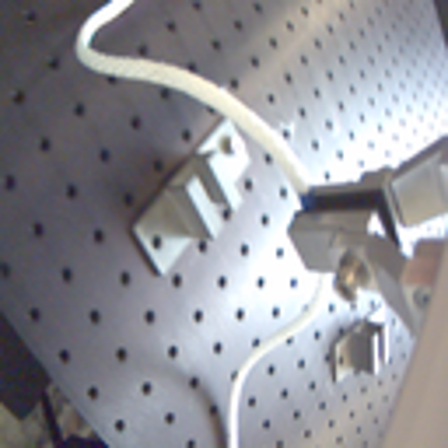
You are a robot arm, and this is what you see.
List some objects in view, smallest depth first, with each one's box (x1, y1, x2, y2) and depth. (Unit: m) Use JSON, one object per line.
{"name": "white plastic bracket", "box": [133, 122, 248, 276], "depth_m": 0.209}
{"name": "white plastic bracket", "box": [332, 308, 388, 382], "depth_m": 0.324}

